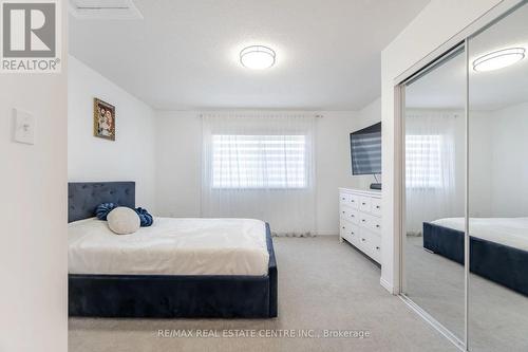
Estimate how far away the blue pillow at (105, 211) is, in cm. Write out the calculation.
Edge pixels: (113, 202), (99, 219)
Actual size ≈ 25.8 cm
Apparent size = sqrt((113 - 99)^2 + (219 - 202)^2) = 22 px
Focal length ≈ 250 px
Depth = focal length * actual size / apparent size = 250 * 25.8 / 22 = 293.2 cm
